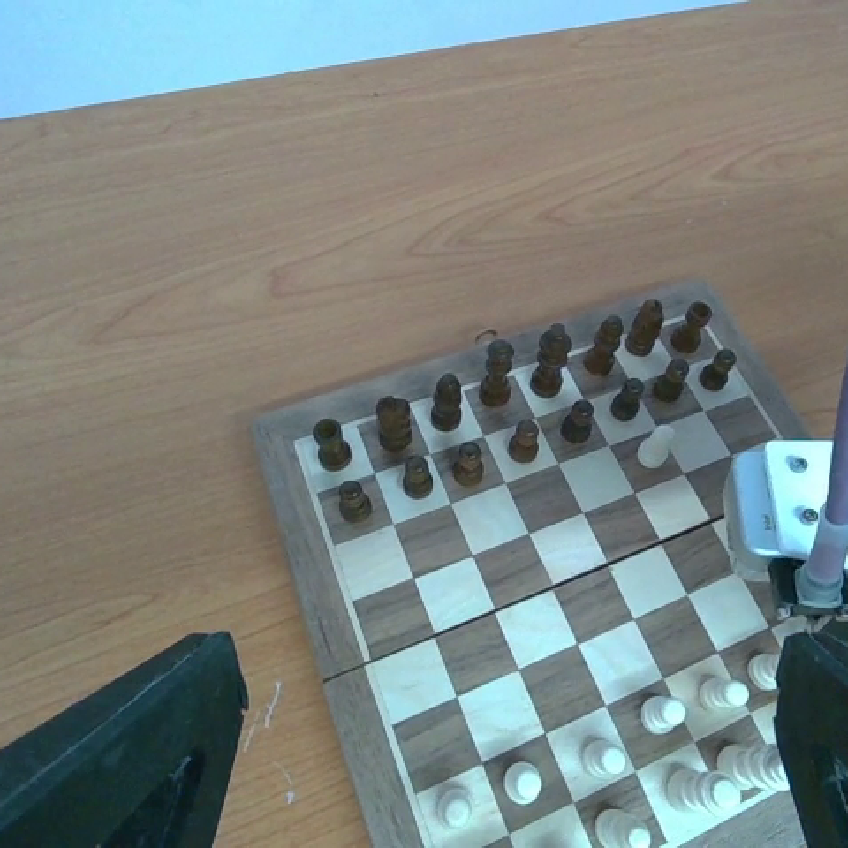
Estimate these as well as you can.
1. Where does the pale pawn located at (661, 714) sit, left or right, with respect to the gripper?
right
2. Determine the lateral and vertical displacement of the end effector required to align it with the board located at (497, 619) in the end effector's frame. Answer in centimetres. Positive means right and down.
-0.5, 14.9
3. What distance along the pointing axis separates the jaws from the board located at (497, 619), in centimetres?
18.7
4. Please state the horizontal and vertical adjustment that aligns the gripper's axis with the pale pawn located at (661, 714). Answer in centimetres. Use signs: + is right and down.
6.8, 17.2
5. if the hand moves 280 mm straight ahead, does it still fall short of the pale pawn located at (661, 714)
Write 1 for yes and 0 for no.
0
